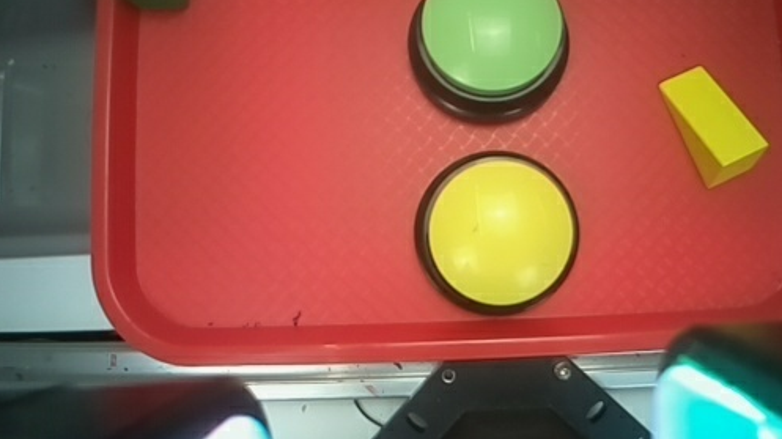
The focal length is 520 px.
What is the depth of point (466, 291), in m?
0.261
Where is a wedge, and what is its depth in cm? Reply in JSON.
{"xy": [715, 125], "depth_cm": 28.0}
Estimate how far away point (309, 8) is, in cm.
30.4
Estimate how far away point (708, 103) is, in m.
0.286
